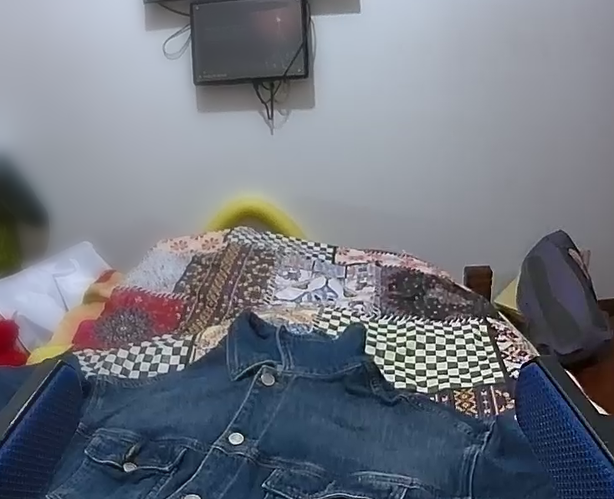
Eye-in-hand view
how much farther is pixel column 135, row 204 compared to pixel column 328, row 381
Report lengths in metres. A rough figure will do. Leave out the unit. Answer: 1.28
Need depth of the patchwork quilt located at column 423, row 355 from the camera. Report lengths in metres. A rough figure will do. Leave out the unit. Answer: 0.71
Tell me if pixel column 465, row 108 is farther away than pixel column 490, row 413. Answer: Yes
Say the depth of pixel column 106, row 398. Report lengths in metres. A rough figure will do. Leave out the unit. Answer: 0.64
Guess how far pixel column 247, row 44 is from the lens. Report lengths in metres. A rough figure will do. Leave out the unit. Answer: 1.61
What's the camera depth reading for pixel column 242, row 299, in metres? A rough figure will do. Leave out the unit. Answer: 0.94
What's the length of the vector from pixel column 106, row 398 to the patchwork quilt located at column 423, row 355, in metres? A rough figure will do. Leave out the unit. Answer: 0.44
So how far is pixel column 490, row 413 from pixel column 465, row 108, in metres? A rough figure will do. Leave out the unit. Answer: 1.38
